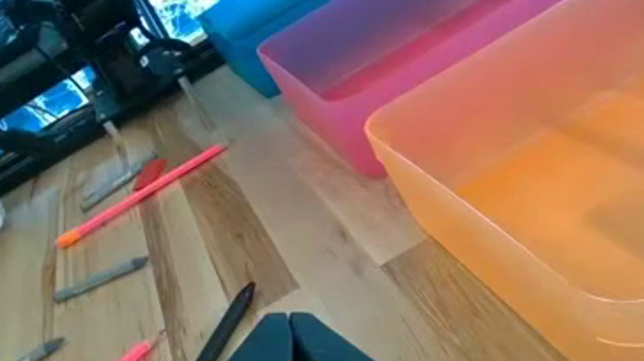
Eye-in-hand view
With depth held fixed, what translation aligns the gripper with the pink pen at x=140, y=351? Answer in a sentence.
Jog 74 mm left and 138 mm down.
How far left/right must the TCP travel to sit in line with the orange bin at x=588, y=154? Tell me briefly.
Something like 182 mm right.
fingertips to the orange bin at x=588, y=154, forward component along the gripper's pointing direction only? Answer in a sentence.
I'd say 218 mm.
What is the projected distance from the fingertips to the pink pen at x=140, y=351 along the approach direction? Tell me briefly.
Roughly 218 mm ahead of the tips.
